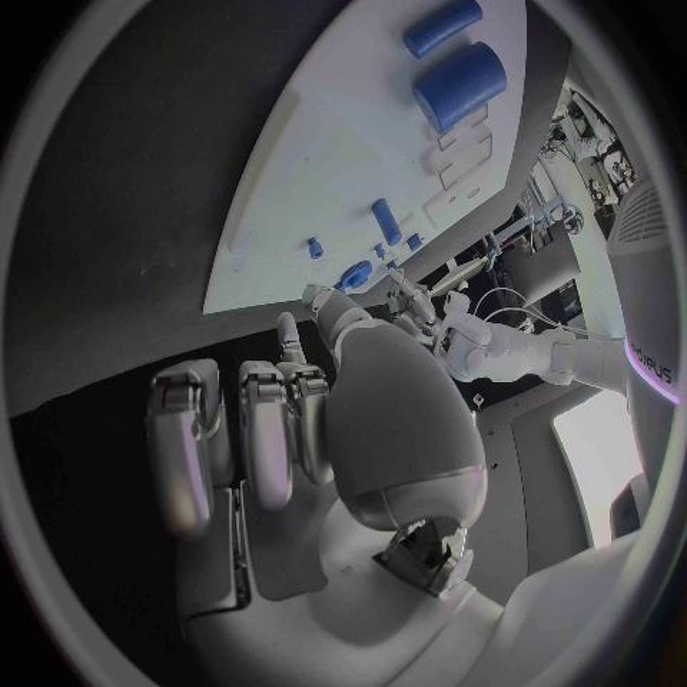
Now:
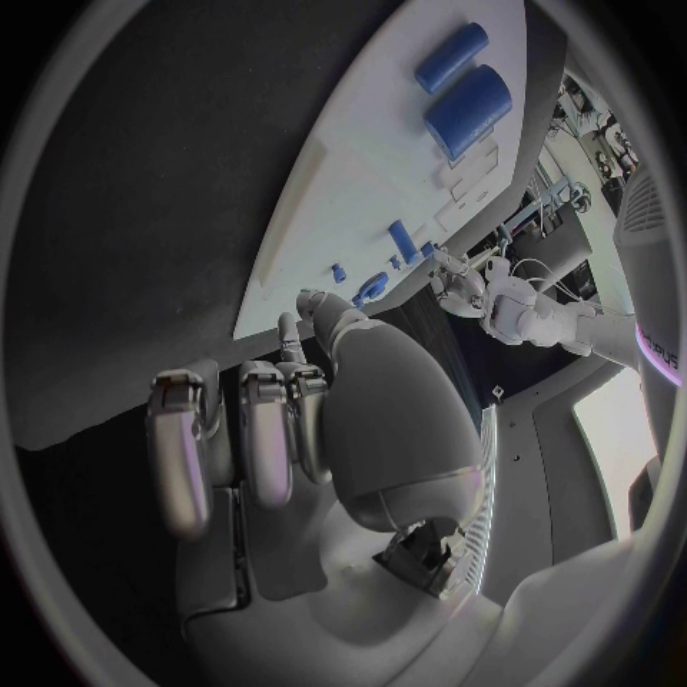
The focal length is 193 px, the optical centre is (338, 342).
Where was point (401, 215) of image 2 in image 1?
[386, 194]
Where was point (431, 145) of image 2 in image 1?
[421, 121]
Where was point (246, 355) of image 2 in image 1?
[219, 335]
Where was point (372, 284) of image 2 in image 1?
[355, 272]
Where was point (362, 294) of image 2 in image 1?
[344, 281]
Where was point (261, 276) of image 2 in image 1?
[229, 240]
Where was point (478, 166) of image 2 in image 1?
[471, 154]
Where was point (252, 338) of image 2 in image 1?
[225, 315]
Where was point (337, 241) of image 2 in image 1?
[313, 209]
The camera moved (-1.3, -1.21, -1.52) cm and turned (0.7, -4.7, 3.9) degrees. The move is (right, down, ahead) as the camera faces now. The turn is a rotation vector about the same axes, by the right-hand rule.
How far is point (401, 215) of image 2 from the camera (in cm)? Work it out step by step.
In image 1: (386, 194)
Lens distortion: too large to triangulate
Depth by eye: about 17.5 cm
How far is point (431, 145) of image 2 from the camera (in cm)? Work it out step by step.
In image 1: (421, 121)
Lens distortion: too large to triangulate
Depth by eye: about 11.9 cm
